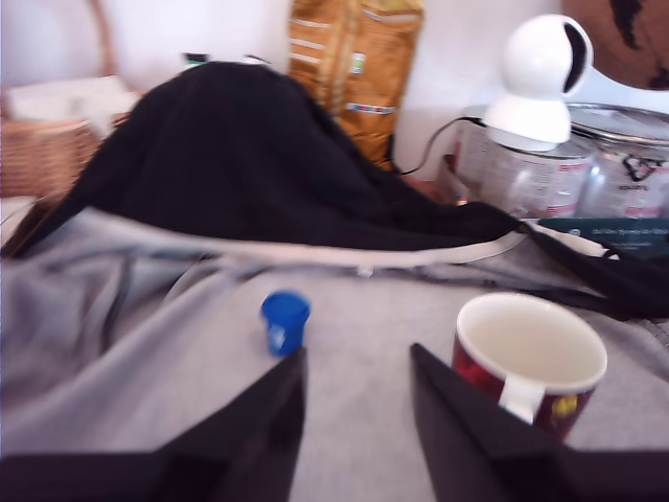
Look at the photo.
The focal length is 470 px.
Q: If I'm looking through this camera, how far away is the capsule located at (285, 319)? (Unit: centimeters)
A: 34.3 centimeters
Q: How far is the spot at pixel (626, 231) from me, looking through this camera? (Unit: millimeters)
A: 502 millimeters
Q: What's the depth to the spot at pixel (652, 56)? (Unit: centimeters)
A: 53.6 centimeters
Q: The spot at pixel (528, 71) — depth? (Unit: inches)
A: 19.6 inches
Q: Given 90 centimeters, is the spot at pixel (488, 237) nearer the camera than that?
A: yes
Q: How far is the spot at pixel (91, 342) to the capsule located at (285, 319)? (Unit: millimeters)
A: 139 millimeters
